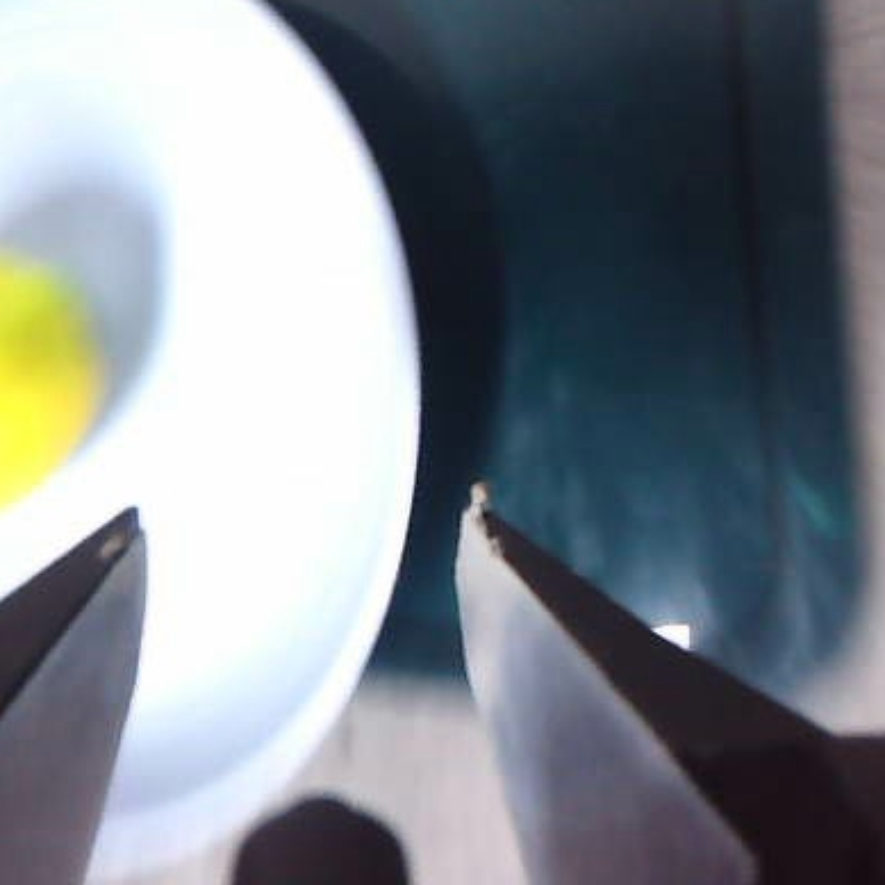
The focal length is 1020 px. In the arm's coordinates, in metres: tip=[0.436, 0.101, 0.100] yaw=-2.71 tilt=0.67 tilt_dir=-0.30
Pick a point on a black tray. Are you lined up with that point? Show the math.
Black tray: pixel (556, 3)
Going straight down, the gripper lands at: (522, 517)
Error right in the image ≈ 0.010 m
Error up in the image ≈ 0.092 m
Image right, in the arm's axes = (cos(yaw), sin(yaw)) = (cos(-2.71), sin(-2.71)) = (-0.908, -0.418)
Image up, in the arm's axes = (-sin(yaw), cos(yaw)) = (0.418, -0.908)
Move = error right × image right + error up × image up = 0.010 × (-0.908, -0.418) + 0.092 × (0.418, -0.908) = (0.029, -0.088) m
Target = tip + move = (0.436, 0.101) + (0.029, -0.088) = (0.465, 0.013) m
Distance to move = √(0.029² + (-0.088)²) = 0.093 m
Lined up (within 0.02 m)? 0.093 ≥ 0.02, so no
